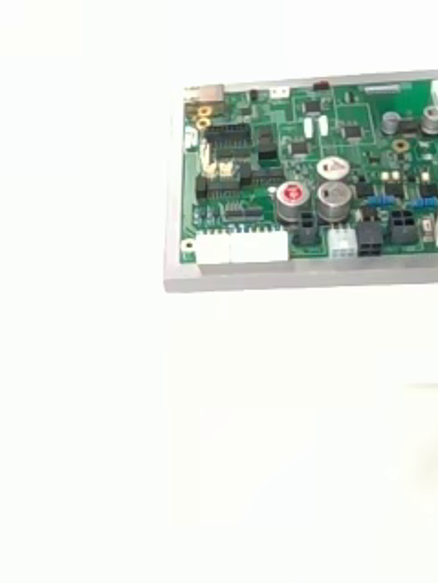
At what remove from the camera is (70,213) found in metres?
0.63

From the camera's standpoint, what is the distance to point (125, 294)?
0.58 m

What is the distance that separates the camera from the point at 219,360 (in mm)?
495

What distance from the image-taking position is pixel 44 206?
635 millimetres

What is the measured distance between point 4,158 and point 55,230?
0.356 feet

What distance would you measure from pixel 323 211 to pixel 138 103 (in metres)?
0.35

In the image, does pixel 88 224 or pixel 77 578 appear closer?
pixel 77 578

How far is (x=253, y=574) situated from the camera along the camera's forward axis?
455 millimetres

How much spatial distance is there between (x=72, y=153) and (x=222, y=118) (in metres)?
0.24

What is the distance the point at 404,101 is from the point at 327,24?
12.47 inches

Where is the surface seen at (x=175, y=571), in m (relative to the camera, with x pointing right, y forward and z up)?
(-0.028, 0.458, -0.179)

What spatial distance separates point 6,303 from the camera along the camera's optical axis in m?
0.58

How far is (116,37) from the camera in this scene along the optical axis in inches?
29.97

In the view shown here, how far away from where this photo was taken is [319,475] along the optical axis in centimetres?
49.0

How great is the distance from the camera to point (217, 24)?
0.76 metres

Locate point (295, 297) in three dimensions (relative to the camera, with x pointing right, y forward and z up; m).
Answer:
(0.045, 0.429, -0.004)

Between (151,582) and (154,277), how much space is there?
0.24m

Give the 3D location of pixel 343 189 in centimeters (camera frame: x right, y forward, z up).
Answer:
(7.1, 41.8, 5.8)

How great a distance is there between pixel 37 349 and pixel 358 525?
0.27 m

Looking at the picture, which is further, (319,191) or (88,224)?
(88,224)
